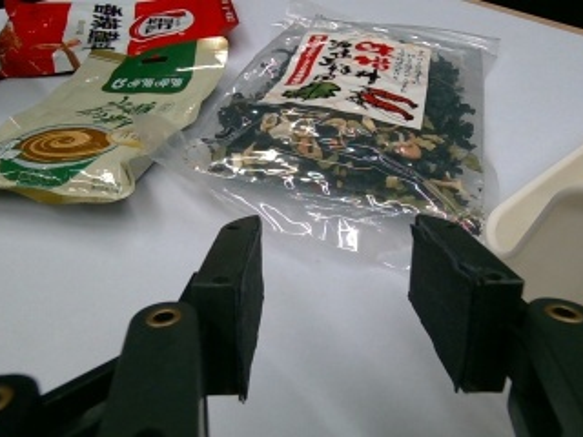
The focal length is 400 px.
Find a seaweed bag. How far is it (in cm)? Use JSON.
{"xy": [345, 122], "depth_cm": 22.3}
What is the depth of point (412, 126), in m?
0.226
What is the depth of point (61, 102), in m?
0.294
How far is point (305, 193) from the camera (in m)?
0.200
